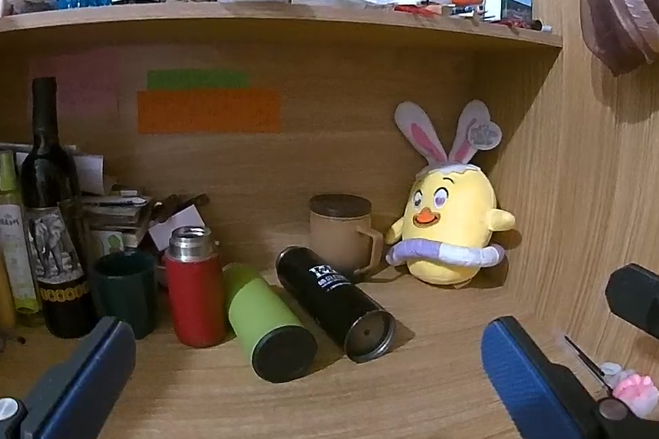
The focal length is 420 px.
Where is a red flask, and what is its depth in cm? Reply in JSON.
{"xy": [194, 273], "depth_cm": 40.4}
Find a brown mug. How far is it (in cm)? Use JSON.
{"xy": [344, 239], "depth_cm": 56.6}
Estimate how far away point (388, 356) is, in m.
0.428
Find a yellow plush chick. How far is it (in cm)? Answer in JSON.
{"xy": [450, 202], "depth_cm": 54.5}
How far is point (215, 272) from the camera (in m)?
0.419
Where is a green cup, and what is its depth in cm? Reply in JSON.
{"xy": [281, 349], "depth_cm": 37.2}
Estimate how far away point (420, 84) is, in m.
0.629
